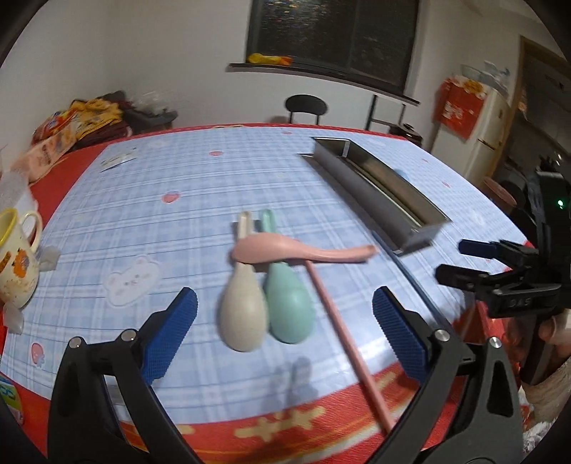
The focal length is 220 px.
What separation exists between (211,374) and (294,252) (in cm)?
12.9

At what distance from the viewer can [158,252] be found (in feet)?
0.66

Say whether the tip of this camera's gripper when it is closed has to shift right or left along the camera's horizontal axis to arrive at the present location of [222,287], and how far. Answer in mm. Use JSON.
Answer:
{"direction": "left", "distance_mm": 55}

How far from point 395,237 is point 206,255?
0.22 m

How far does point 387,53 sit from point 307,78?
85.9 centimetres

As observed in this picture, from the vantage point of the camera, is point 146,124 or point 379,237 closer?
point 379,237

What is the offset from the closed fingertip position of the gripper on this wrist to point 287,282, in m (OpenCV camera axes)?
(0.002, 0.009, 0.047)

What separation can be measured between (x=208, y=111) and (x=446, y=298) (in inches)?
53.24

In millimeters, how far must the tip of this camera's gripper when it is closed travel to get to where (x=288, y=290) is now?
43

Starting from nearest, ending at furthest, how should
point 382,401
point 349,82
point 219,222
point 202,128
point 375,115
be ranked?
point 382,401 < point 219,222 < point 202,128 < point 349,82 < point 375,115

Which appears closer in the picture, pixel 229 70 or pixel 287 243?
pixel 287 243

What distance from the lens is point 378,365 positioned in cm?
14.0

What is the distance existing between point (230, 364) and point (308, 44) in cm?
163.2

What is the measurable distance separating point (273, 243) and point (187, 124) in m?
1.24

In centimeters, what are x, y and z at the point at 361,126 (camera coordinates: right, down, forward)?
(58.9, -79.3, 149.9)

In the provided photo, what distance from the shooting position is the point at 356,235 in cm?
26.0

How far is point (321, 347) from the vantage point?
0.15 metres

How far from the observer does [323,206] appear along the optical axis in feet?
0.98

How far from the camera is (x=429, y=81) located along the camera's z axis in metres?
1.32

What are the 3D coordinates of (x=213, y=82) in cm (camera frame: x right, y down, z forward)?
(-40.6, -83.3, 100.1)

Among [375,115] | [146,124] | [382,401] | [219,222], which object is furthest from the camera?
[375,115]

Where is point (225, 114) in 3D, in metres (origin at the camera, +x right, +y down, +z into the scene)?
(-0.359, -0.681, 1.156)

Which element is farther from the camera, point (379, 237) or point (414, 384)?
point (379, 237)

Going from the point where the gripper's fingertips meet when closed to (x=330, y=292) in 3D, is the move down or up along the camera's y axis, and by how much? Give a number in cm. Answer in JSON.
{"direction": "down", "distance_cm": 2.4}

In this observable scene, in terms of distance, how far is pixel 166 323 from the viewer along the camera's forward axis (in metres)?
0.08

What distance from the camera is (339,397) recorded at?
0.394 feet

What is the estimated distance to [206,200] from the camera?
0.28m
